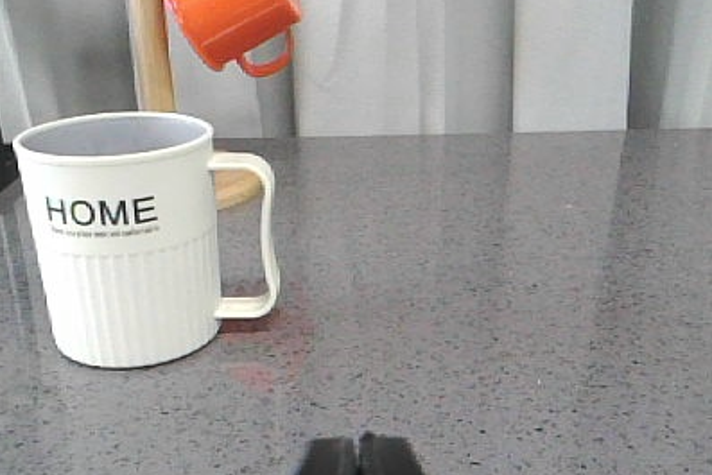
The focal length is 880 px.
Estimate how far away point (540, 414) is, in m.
0.349
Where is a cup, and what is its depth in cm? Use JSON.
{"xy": [131, 237], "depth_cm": 36.2}
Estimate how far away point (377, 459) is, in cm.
10.4
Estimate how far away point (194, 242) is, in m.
0.380
